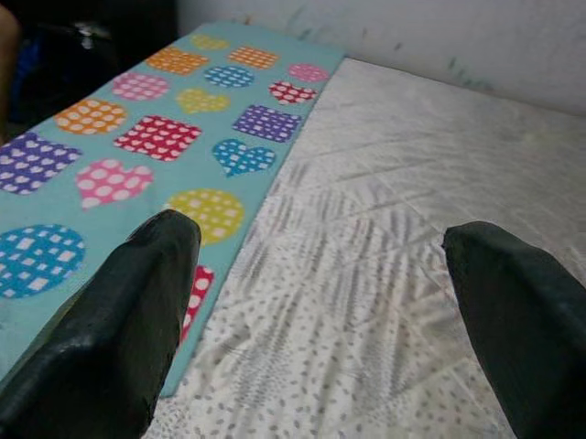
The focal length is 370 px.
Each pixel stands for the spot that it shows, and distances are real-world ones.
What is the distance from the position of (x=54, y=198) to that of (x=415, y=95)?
3.136 feet

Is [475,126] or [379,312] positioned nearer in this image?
[379,312]

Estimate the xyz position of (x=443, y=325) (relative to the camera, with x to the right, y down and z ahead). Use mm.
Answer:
(206, 149, 515)

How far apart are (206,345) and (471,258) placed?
413mm

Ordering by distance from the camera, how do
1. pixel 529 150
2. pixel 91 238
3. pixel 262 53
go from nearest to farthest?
1. pixel 91 238
2. pixel 529 150
3. pixel 262 53

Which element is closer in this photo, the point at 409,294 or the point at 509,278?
the point at 509,278

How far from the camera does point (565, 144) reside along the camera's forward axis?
1.009 m

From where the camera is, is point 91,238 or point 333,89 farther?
point 333,89

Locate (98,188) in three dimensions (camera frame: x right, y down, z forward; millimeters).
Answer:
(-321, -46, 616)

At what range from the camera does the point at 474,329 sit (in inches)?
3.57

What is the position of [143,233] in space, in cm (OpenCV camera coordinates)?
(-3.2, 0.4, 8.0)

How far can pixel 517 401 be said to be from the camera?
0.242ft

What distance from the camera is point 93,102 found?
2.633 feet

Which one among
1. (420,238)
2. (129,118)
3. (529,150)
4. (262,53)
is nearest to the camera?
(420,238)

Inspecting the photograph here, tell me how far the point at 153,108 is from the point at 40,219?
0.369 m

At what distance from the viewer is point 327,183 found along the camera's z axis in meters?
0.720

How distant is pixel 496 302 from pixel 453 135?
0.971 metres

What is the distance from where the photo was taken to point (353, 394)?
428mm

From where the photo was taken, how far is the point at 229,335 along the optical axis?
0.462 m

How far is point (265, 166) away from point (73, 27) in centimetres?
80.7

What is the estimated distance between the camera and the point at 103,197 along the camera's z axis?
603 mm

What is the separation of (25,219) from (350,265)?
48.2 centimetres

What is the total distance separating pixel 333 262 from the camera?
0.571 metres
